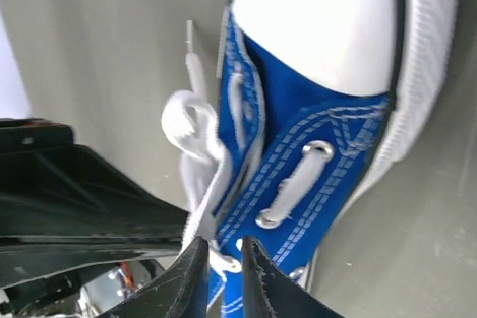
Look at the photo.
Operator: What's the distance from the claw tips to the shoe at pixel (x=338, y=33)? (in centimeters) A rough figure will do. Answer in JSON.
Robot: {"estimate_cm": 8}
